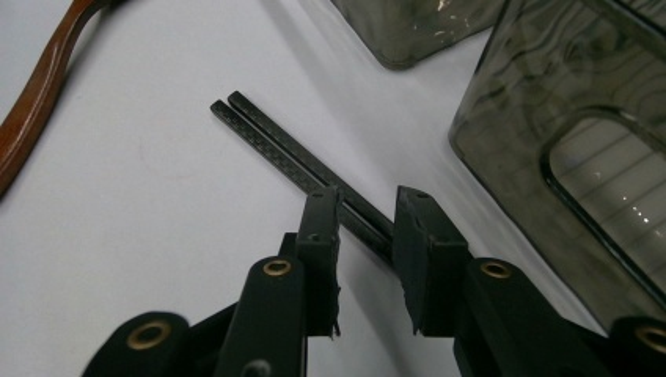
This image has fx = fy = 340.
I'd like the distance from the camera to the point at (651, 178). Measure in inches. 4.8 in
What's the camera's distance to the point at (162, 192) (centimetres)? 13.7 cm
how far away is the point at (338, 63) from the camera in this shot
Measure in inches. 6.1 in
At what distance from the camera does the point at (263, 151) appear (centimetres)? 14.0 cm
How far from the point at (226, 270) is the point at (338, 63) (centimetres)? 10.1 cm
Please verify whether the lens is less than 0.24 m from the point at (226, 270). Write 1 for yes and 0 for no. 1
